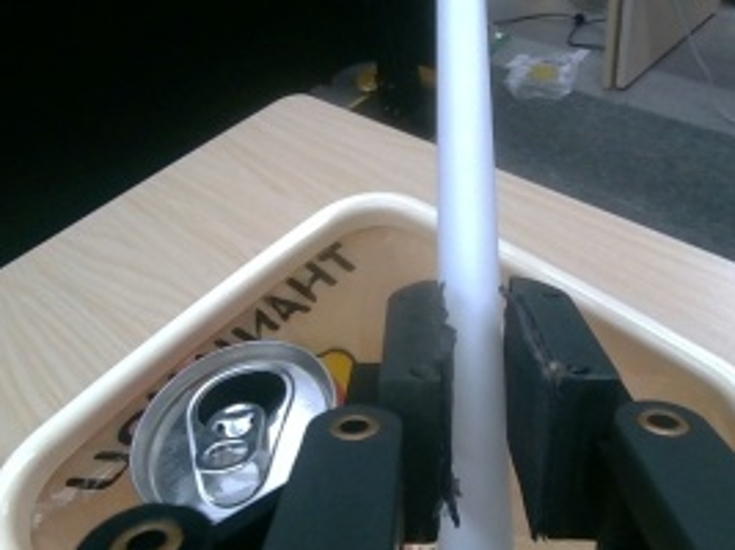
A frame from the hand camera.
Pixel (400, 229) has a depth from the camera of 213 millimetres.
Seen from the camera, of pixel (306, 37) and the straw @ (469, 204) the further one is pixel (306, 37).
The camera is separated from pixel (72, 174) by 1128 millimetres.
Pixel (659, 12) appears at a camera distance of 1582 millimetres.
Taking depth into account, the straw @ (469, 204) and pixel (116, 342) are 348 millimetres apart.
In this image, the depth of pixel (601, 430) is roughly 72 millimetres.
